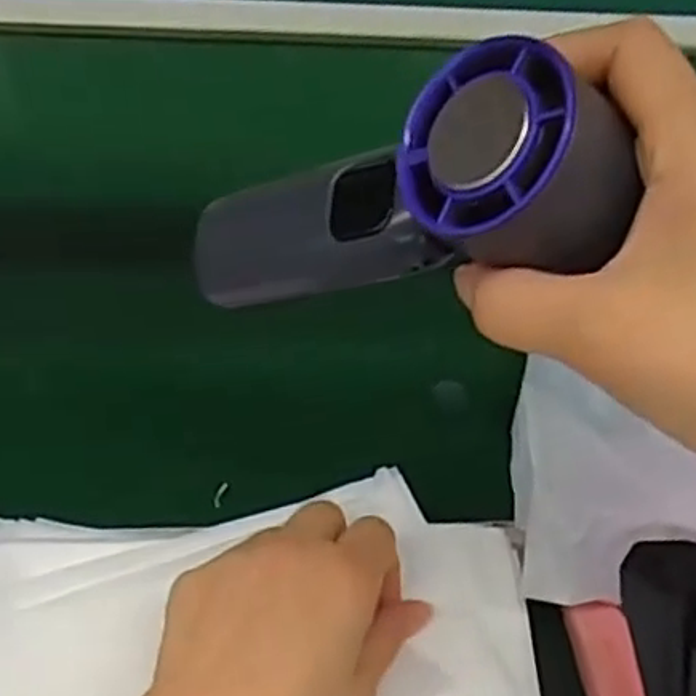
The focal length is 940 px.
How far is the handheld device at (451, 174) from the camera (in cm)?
28.0
